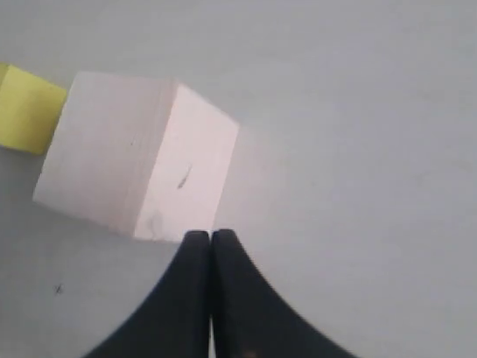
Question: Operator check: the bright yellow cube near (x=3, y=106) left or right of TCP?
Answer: Left!

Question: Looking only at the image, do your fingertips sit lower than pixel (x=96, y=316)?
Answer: No.

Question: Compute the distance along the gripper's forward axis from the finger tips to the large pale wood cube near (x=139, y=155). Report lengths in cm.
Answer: 10.8 centimeters in the pointing direction.

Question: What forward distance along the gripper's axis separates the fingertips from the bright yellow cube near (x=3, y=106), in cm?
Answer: 23.0 centimeters.

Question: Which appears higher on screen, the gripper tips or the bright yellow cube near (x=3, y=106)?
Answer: The bright yellow cube near (x=3, y=106) is higher in the picture.

